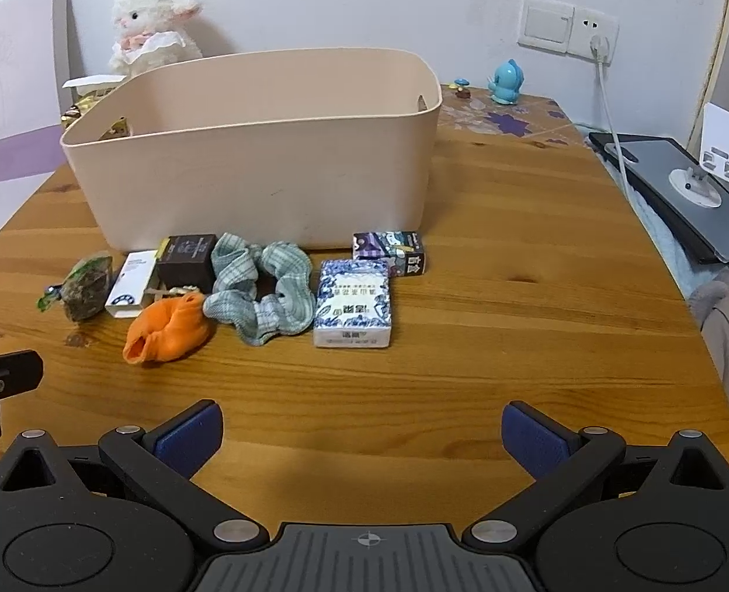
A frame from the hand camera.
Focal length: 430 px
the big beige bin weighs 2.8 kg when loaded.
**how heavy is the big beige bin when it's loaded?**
it weighs 2.8 kg when loaded.

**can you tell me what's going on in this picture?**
a robot gripper is open over a wooden table where a scrunchie, some small boxes and an orange item sit in front of a big beige bin.

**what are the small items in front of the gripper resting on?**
a wooden tabletop

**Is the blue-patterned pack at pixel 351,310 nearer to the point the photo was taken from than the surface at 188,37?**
Yep

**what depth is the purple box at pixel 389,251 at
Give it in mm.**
301 millimeters

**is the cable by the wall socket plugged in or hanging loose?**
plugged in

